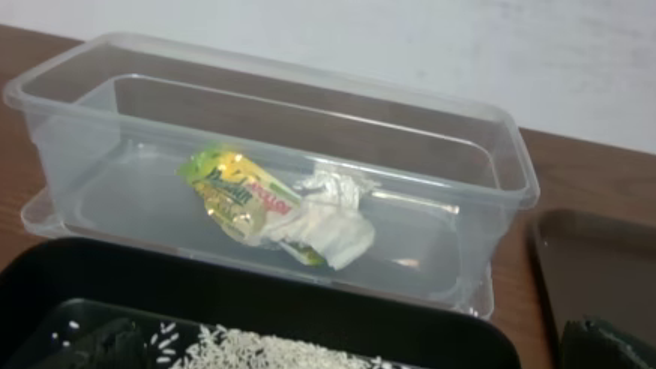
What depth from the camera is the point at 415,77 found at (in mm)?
598

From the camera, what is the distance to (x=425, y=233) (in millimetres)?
297

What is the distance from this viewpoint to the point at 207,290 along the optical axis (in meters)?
0.284

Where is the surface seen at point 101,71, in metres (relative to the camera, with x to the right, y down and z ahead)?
(-0.171, -0.086, 0.374)

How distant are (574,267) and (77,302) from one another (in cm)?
35.5

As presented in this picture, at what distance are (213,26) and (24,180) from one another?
0.306 m

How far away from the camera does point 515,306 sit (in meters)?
0.342

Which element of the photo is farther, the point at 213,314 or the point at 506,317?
the point at 506,317

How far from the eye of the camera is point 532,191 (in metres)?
0.270

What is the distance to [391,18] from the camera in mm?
566

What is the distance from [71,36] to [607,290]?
674 millimetres

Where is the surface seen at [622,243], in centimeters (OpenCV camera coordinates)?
(26.1, 5.3, 41.9)

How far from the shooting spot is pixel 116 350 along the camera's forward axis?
3.42 inches

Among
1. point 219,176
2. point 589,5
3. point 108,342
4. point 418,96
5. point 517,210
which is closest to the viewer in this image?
point 108,342

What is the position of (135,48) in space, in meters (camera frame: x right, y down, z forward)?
(-0.150, -0.107, 0.386)

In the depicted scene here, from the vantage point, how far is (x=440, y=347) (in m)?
0.280

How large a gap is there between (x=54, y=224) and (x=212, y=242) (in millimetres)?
115

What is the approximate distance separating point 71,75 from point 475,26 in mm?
424

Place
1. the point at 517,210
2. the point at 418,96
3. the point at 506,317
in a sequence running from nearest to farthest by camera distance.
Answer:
the point at 517,210, the point at 506,317, the point at 418,96

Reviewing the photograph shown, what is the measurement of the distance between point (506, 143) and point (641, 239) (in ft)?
0.638

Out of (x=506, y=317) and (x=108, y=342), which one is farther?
(x=506, y=317)

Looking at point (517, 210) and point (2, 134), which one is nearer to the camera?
point (517, 210)

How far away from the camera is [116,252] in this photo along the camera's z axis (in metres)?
0.280
